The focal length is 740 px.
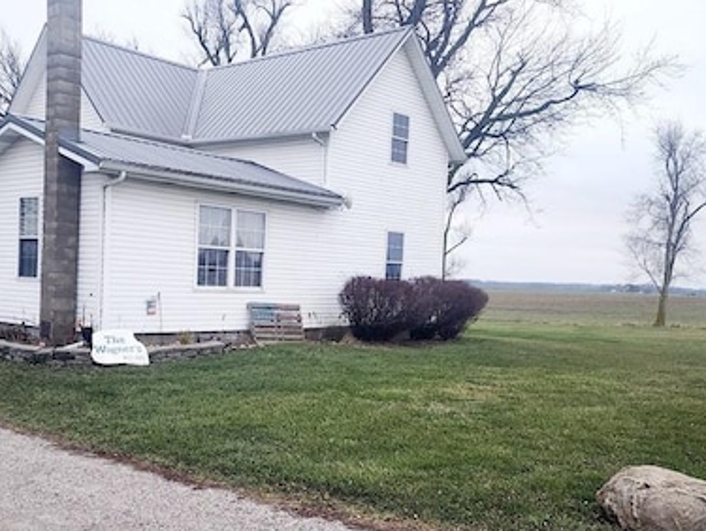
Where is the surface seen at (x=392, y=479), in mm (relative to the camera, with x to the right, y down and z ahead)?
(321, 1753, 6018)

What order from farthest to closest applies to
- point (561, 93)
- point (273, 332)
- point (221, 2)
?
point (221, 2) → point (561, 93) → point (273, 332)

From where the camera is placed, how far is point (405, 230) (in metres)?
19.8

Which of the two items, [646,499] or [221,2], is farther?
[221,2]

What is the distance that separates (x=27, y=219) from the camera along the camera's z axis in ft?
44.4

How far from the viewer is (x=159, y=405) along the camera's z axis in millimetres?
8567

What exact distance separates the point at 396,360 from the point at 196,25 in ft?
84.8

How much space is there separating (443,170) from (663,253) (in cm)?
2727

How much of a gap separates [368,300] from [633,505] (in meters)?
11.7

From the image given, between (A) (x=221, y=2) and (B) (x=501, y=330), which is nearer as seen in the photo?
(B) (x=501, y=330)

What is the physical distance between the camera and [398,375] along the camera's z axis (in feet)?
37.6

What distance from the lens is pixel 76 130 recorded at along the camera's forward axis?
12.6 meters

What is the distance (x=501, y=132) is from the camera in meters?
26.2

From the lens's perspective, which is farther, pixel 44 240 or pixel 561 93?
pixel 561 93

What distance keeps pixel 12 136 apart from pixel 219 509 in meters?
10.6

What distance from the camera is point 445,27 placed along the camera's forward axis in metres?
26.7

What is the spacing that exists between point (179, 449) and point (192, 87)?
16.3m

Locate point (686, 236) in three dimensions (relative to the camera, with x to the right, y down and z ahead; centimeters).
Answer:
(1911, -161, 4399)

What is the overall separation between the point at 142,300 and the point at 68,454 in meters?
6.36

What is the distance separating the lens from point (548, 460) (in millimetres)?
6713

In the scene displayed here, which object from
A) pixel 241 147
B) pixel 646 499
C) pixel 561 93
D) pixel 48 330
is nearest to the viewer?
pixel 646 499

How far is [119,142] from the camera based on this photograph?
45.8 feet

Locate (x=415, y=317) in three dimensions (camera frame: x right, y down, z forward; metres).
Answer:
(1.42, 1.21, 17.28)
